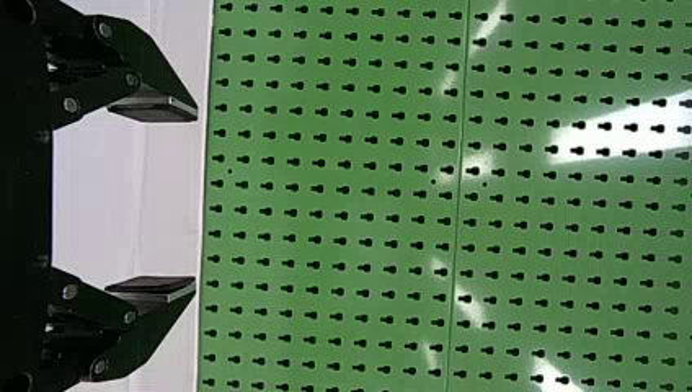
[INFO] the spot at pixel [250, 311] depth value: 69.4 cm
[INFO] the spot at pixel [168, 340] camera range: 69.2 cm
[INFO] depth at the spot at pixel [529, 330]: 67.9 cm
